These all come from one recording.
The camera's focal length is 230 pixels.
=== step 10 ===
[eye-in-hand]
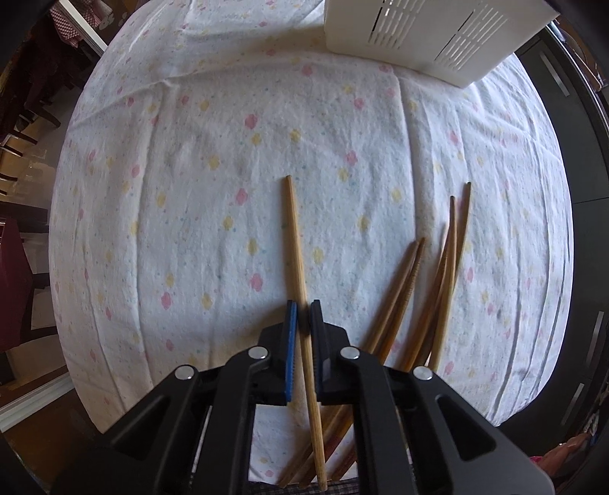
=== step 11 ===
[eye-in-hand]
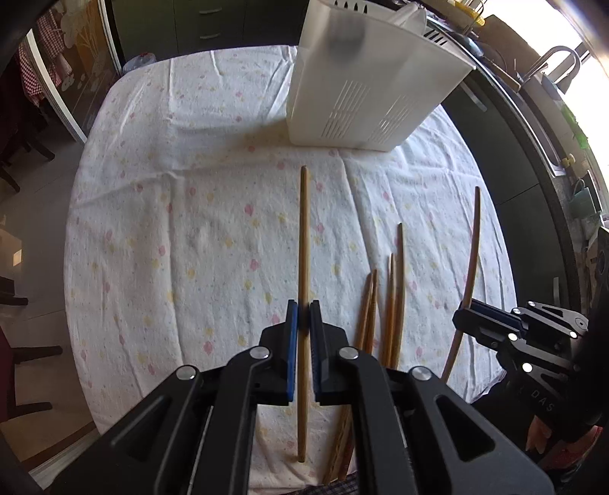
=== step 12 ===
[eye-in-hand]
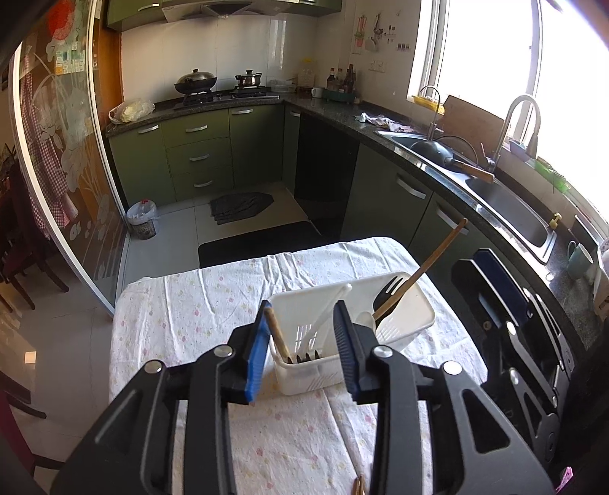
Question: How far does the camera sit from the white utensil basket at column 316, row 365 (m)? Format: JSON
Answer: {"value_m": 0.154}

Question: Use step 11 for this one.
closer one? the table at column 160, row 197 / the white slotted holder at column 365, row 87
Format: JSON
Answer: {"value": "white slotted holder"}

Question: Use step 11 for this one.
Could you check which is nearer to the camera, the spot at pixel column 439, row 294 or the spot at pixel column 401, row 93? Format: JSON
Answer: {"value": "spot at pixel column 401, row 93"}

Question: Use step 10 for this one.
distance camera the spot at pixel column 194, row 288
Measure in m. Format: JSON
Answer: {"value_m": 0.127}

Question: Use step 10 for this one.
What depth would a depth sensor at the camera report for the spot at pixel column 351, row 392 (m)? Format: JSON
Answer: {"value_m": 0.066}

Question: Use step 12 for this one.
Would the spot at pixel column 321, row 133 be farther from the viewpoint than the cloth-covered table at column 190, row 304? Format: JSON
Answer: {"value": true}

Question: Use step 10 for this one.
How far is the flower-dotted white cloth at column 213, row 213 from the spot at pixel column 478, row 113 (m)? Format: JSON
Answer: {"value_m": 0.224}

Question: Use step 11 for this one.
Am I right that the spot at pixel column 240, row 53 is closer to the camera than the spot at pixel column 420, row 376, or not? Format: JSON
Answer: {"value": false}

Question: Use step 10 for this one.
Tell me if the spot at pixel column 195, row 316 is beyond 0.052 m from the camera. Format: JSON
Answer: {"value": true}

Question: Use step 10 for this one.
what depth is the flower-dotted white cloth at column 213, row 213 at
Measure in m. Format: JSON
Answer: {"value_m": 0.127}

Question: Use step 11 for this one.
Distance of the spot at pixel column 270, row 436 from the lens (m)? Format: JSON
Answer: {"value_m": 0.155}

